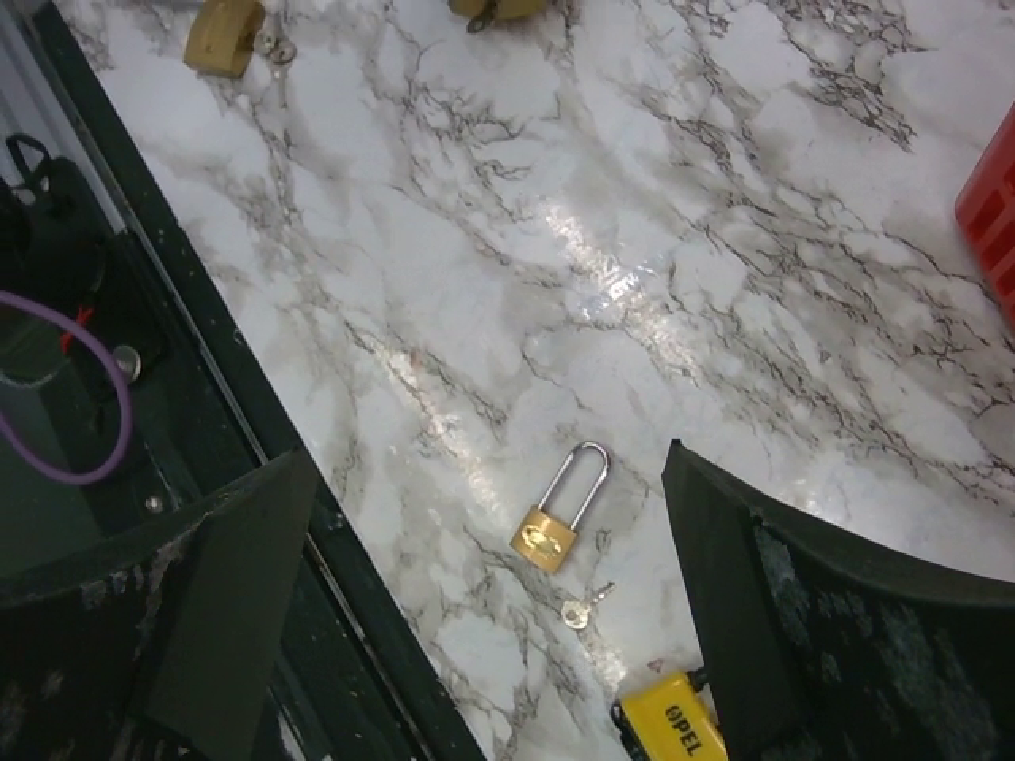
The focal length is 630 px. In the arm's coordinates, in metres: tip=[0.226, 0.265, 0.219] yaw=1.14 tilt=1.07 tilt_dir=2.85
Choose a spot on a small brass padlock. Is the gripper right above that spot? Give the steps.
Small brass padlock: pixel (560, 523)
Spot straight below the gripper: (594, 482)
Gap right in the image: about -0.018 m
Gap up in the image: about -0.023 m
Image right, in the arm's axes = (cos(yaw), sin(yaw)) = (cos(1.14), sin(1.14)) = (0.418, 0.909)
Image up, in the arm's axes = (-sin(yaw), cos(yaw)) = (-0.909, 0.418)
Move = gap right * image right + gap up * image up = -0.018 * (0.418, 0.909) + (-0.023) * (-0.909, 0.418) = (0.013, -0.026) m
Goal = tip + move = (0.226, 0.265) + (0.013, -0.026) = (0.239, 0.239) m
Length of the move = sqrt(0.013^2 + (-0.026)^2) = 0.029 m
Lined up (within 0.02 m)? 0.029 >= 0.02, so no
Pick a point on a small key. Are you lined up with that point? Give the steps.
Small key: pixel (584, 609)
Spot straight below the gripper: (594, 482)
Gap right in the image: about -0.008 m
Gap up in the image: about -0.069 m
Image right, in the arm's axes = (cos(yaw), sin(yaw)) = (cos(1.14), sin(1.14)) = (0.418, 0.909)
Image up, in the arm's axes = (-sin(yaw), cos(yaw)) = (-0.909, 0.418)
Move = gap right * image right + gap up * image up = -0.008 * (0.418, 0.909) + (-0.069) * (-0.909, 0.418) = (0.059, -0.036) m
Goal = tip + move = (0.226, 0.265) + (0.059, -0.036) = (0.285, 0.229) m
Length of the move = sqrt(0.059^2 + (-0.036)^2) = 0.069 m
Lined up (within 0.02 m)? 0.069 >= 0.02, so no
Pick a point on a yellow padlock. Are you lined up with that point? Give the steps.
Yellow padlock: pixel (674, 722)
Spot straight below the gripper: (594, 482)
Gap right in the image: about 0.037 m
Gap up in the image: about -0.114 m
Image right, in the arm's axes = (cos(yaw), sin(yaw)) = (cos(1.14), sin(1.14)) = (0.418, 0.909)
Image up, in the arm's axes = (-sin(yaw), cos(yaw)) = (-0.909, 0.418)
Move = gap right * image right + gap up * image up = 0.037 * (0.418, 0.909) + (-0.114) * (-0.909, 0.418) = (0.119, -0.014) m
Goal = tip + move = (0.226, 0.265) + (0.119, -0.014) = (0.345, 0.251) m
Length of the move = sqrt(0.119^2 + (-0.014)^2) = 0.120 m
Lined up (within 0.02 m)? 0.120 >= 0.02, so no
